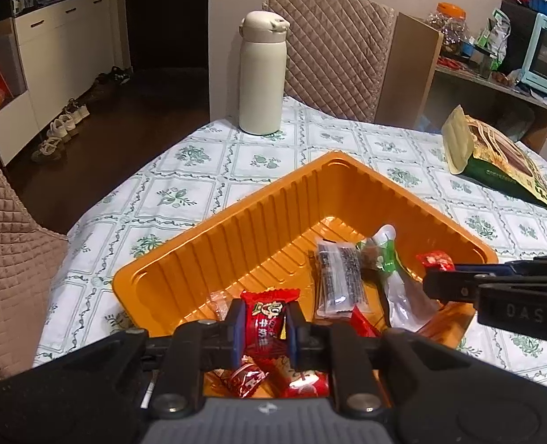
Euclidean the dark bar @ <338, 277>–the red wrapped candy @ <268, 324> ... 16 cm
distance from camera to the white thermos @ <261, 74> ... 44 cm
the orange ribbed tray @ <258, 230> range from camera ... 30 cm
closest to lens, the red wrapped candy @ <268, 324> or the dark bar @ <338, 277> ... the red wrapped candy
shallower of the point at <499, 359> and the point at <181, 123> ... the point at <499, 359>
